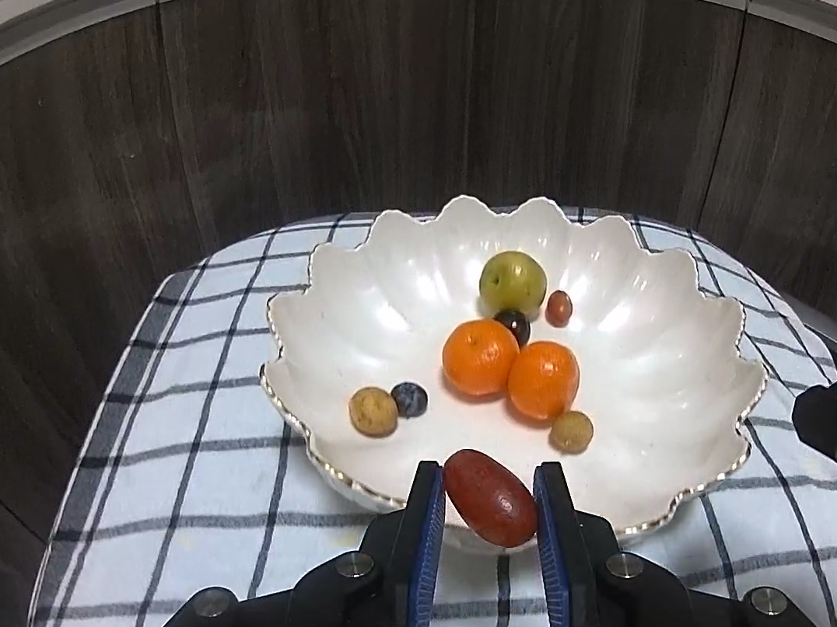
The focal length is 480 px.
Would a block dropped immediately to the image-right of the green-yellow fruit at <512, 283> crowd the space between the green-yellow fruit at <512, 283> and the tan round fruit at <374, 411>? no
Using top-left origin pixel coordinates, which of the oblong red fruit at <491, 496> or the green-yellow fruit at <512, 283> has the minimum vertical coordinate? the green-yellow fruit
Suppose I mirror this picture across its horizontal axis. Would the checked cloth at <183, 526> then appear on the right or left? left
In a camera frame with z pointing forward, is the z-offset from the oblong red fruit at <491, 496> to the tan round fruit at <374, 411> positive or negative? positive
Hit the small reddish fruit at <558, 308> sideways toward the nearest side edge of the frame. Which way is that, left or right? right
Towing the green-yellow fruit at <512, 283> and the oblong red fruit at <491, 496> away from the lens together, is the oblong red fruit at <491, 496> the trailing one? yes
